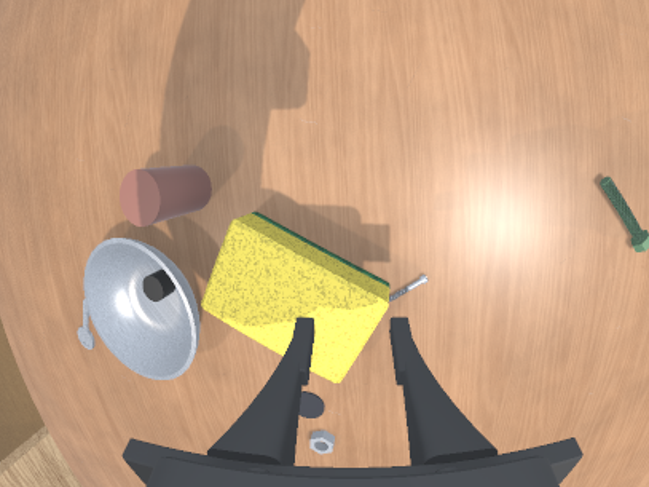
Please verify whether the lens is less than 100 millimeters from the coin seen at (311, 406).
No.
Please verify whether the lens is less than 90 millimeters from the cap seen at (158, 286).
No.
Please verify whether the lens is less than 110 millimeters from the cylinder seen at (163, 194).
No.
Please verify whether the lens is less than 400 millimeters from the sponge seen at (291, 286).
Yes.
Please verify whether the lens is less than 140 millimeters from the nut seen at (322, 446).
No.
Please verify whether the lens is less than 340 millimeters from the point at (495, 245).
Yes.
